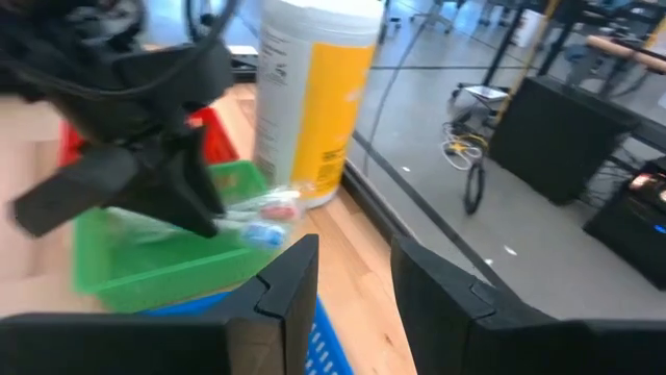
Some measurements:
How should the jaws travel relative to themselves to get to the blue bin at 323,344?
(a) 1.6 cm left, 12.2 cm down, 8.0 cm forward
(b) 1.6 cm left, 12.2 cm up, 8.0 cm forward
a
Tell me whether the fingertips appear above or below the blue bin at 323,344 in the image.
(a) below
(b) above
b
